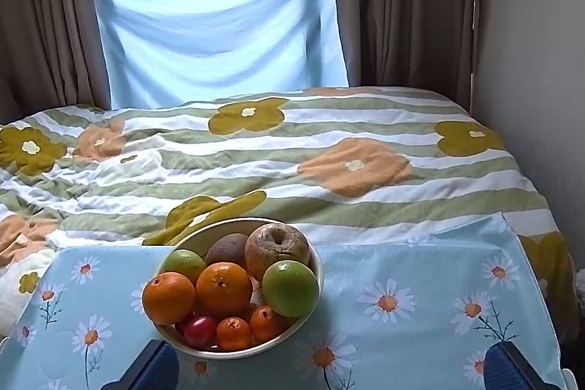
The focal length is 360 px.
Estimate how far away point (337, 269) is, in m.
0.442
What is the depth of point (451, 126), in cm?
108.7
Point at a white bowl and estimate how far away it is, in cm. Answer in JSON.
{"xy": [233, 351], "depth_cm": 32.3}
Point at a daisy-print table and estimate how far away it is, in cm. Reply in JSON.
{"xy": [387, 371], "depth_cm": 34.1}
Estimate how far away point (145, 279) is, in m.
0.438
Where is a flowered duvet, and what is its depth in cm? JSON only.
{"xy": [269, 158], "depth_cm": 97.5}
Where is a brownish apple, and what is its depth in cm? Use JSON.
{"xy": [278, 247], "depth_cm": 37.7}
